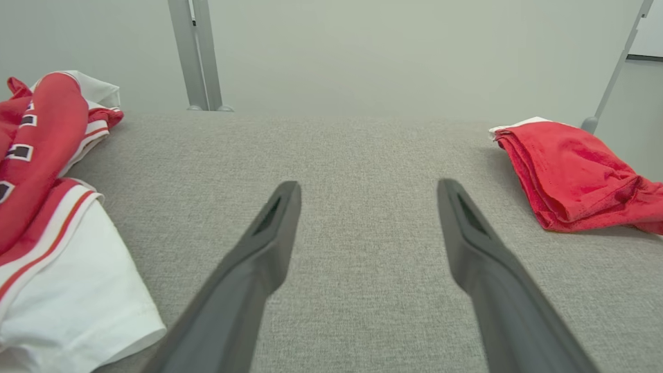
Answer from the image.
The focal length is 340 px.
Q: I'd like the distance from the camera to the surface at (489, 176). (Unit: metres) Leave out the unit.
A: 0.351
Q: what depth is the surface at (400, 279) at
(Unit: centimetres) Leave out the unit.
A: 24.1
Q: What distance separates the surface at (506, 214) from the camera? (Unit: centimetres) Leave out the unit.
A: 30.0
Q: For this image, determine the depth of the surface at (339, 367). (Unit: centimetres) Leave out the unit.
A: 19.6
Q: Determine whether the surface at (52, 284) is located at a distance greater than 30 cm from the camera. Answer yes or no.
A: no
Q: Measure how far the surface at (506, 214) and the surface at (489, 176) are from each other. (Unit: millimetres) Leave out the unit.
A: 63
